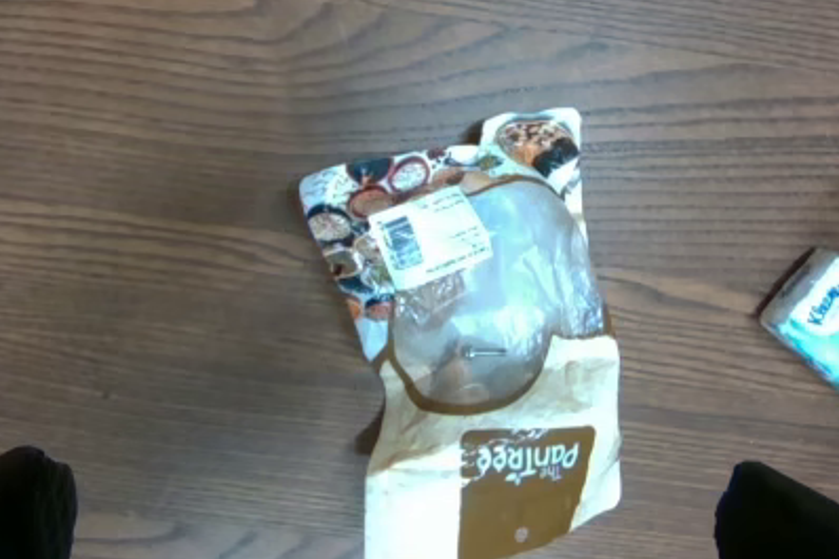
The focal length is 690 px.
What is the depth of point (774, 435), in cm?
38.2
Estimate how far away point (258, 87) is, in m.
0.358
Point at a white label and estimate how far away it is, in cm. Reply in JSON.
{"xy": [433, 237], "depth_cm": 31.7}
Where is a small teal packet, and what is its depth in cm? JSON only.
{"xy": [831, 313], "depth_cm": 34.6}
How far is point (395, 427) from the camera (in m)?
0.368
